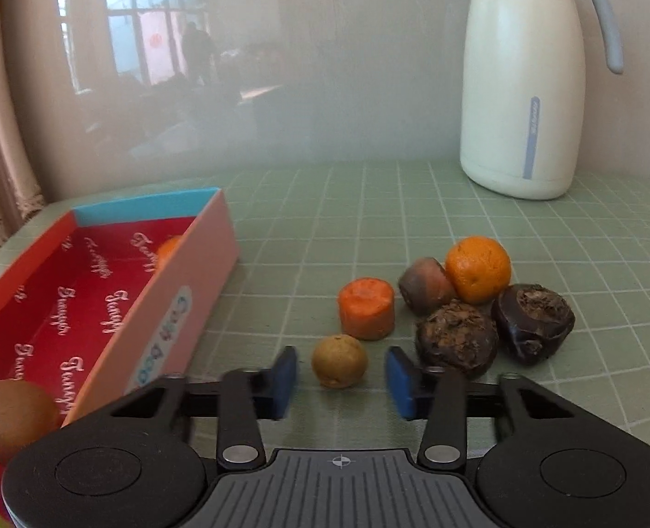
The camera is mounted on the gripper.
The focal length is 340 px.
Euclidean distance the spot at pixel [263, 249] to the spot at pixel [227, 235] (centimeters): 3.9
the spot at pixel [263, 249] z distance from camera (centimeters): 26.8
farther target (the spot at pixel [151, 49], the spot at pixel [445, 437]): spot at pixel [151, 49]
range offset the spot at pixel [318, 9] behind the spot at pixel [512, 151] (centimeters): 5.8
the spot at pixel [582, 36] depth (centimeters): 20.3
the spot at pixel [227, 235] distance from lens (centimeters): 23.7
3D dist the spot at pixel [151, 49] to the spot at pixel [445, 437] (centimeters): 53.3
